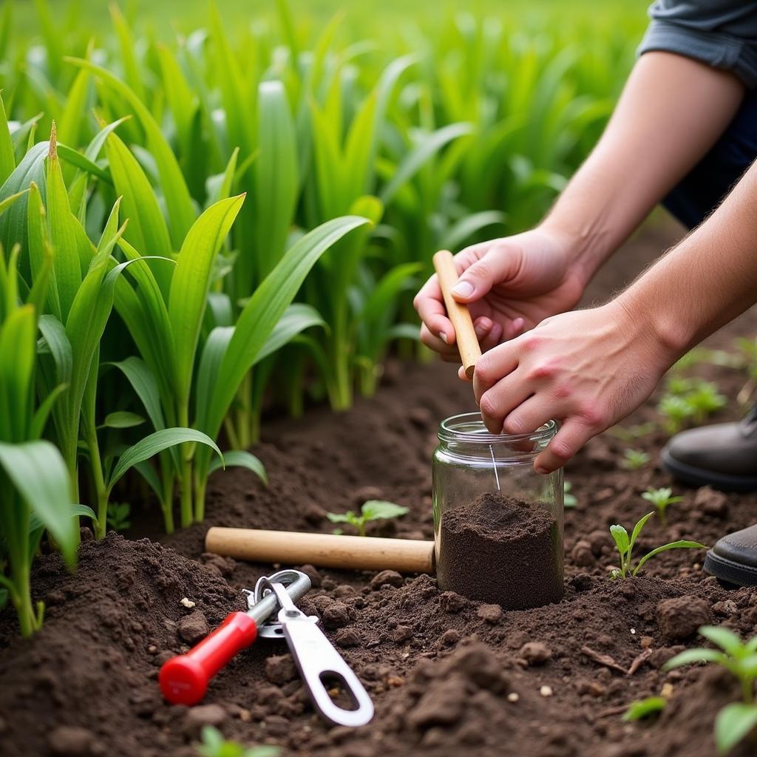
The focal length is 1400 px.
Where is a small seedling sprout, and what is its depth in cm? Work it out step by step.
Position in the image: (630, 543)
Edge pixels: (618, 552), (705, 545)
Span in the image = √((705 − 618)² + (552 − 545)²) = 87 px
Actual span ≈ 7.0 cm
Depth = focal length × actual span ÷ span in the image = 1400 × 7.0 ÷ 87 = 112.6 cm
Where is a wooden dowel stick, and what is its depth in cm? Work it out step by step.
Position in the image: (321, 549)
Edge pixels: (205, 540), (432, 559)
Span in the image = √((432 − 205)² + (559 − 540)²) = 228 px
Actual span ≈ 19.3 cm
Depth = focal length × actual span ÷ span in the image = 1400 × 19.3 ÷ 228 = 118.5 cm
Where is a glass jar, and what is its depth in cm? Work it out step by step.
Position in the image: (496, 515)
Edge pixels: (473, 412), (517, 608)
Span in the image = √((517 − 473)² + (608 − 412)²) = 201 px
Actual span ≈ 15.9 cm
Depth = focal length × actual span ÷ span in the image = 1400 × 15.9 ÷ 201 = 110.7 cm
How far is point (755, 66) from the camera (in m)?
1.348
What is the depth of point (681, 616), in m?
1.031
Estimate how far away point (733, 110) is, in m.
1.380
